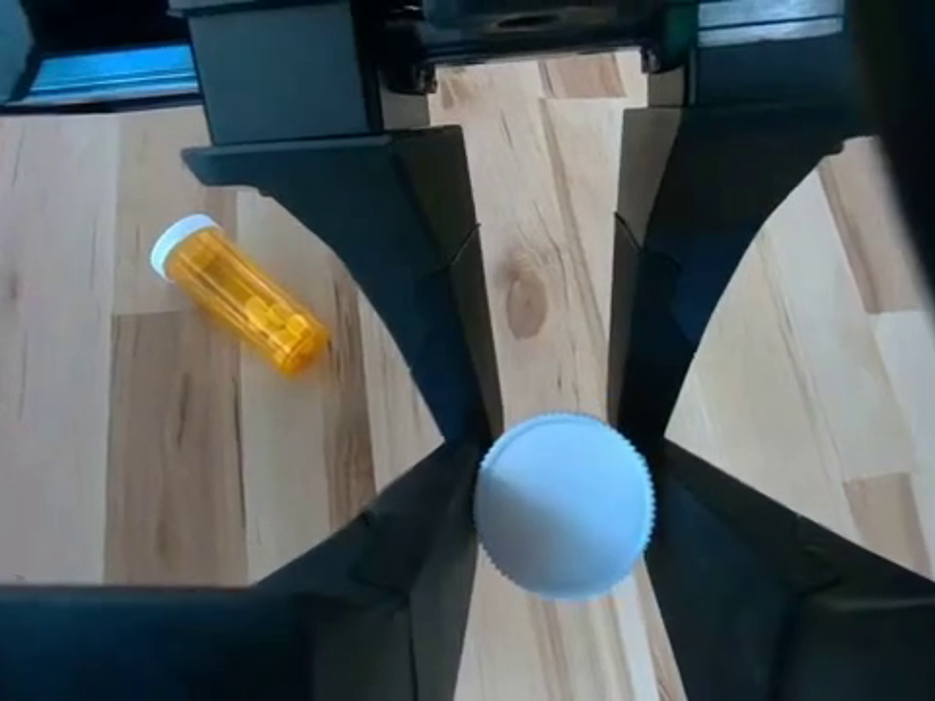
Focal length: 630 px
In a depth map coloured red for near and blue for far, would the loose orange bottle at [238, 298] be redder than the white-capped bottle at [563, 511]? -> no
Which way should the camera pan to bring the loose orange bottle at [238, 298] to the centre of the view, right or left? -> left
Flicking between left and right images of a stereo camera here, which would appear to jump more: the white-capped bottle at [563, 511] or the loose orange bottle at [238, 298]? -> the white-capped bottle
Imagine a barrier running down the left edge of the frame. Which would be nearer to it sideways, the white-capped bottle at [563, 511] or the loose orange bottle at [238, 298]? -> the loose orange bottle
